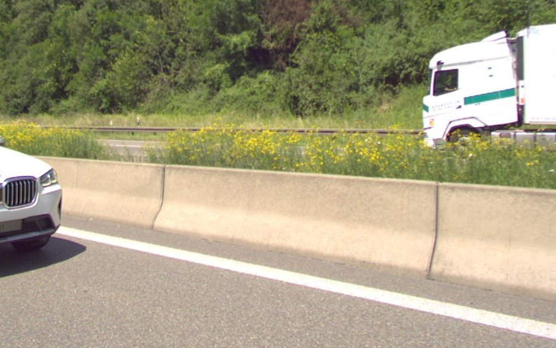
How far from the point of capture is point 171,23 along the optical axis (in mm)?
47313

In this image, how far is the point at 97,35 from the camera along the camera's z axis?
163 feet

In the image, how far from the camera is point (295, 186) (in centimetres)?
632

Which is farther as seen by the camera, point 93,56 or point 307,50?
point 93,56

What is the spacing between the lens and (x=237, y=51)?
135 feet

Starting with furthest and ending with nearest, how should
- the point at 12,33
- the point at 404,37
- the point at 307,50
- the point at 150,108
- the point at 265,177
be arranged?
the point at 12,33 > the point at 150,108 > the point at 307,50 > the point at 404,37 > the point at 265,177

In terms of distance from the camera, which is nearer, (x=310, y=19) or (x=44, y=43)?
(x=310, y=19)

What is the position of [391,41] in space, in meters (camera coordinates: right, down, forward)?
(7.55, -8.69, 39.69)

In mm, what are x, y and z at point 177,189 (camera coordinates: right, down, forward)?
(-1271, 196, 7219)

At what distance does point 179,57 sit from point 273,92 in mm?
11259

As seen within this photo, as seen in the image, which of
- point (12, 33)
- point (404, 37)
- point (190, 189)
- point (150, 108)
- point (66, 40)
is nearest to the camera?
point (190, 189)

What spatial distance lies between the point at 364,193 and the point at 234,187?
162 centimetres

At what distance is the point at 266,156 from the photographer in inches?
312

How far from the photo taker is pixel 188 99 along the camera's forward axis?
145 ft

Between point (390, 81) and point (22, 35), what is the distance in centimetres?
4112

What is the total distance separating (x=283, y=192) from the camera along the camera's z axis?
6.40 metres

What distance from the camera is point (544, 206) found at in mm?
5023

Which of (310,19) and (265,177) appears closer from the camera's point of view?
(265,177)

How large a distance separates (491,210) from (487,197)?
106 mm

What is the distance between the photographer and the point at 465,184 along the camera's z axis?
604 centimetres

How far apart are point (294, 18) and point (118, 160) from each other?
3219 cm

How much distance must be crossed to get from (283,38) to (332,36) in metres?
3.79

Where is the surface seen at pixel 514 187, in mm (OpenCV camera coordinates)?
(2006, 92, 5335)
